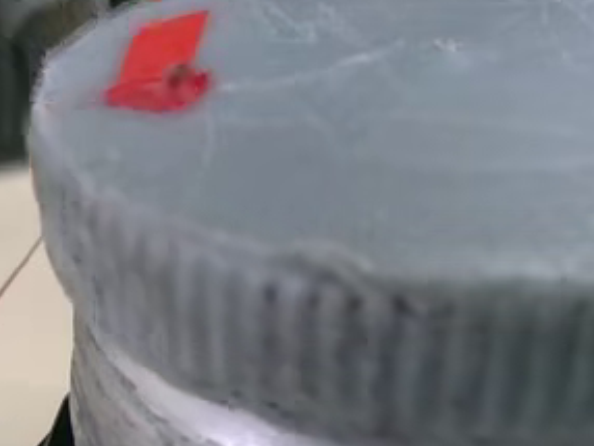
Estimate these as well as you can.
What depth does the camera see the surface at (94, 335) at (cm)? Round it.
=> That's 6 cm.
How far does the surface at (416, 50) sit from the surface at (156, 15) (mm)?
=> ~20 mm
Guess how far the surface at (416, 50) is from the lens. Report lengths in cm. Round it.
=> 6 cm, roughly.
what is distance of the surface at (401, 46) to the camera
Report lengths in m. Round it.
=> Somewhere near 0.06 m.
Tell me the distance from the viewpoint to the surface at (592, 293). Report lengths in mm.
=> That's 48 mm.
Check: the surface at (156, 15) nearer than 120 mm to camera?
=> Yes.
